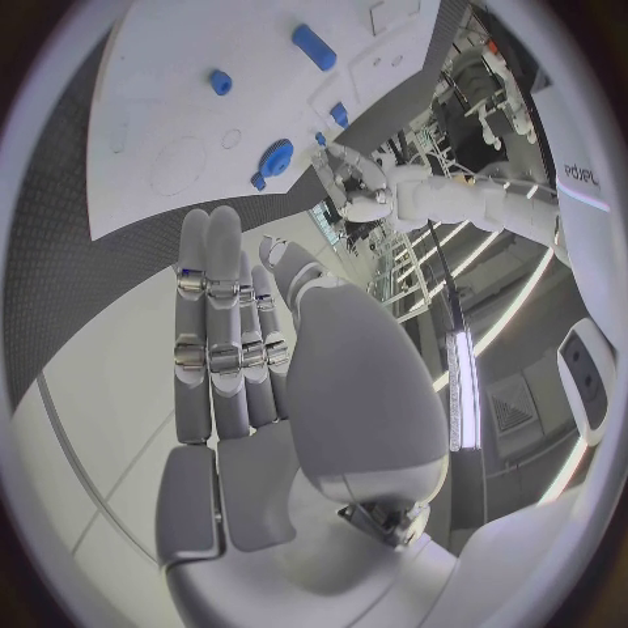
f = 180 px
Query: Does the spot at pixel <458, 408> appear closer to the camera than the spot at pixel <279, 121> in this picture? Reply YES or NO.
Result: NO
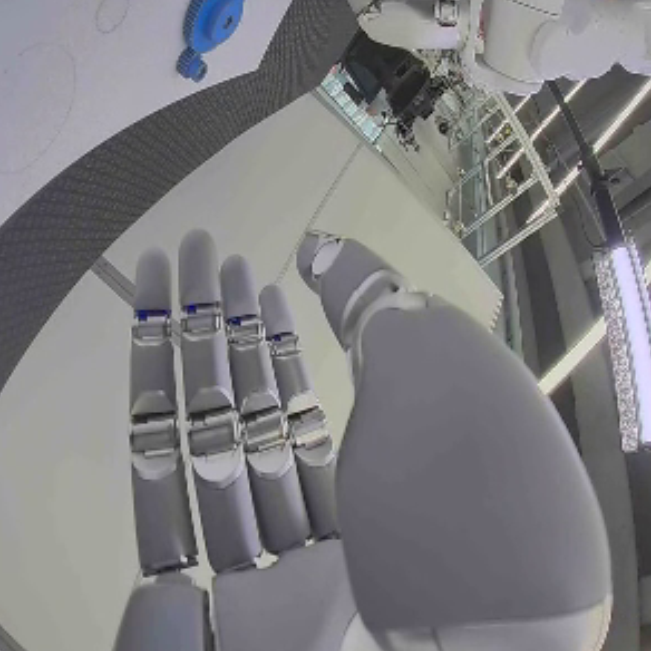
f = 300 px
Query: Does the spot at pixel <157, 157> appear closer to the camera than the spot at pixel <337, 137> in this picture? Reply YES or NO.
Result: YES
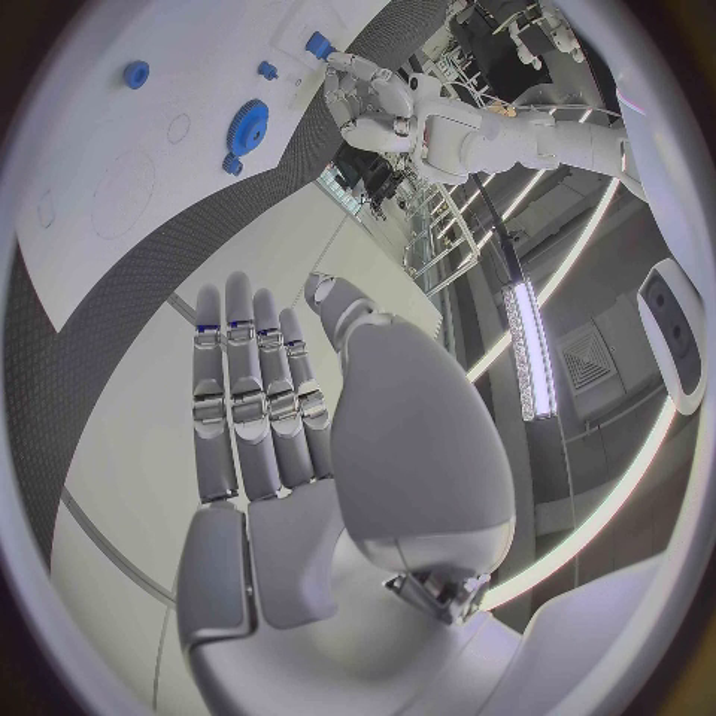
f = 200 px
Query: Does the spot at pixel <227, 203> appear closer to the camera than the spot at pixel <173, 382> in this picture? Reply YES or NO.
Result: YES
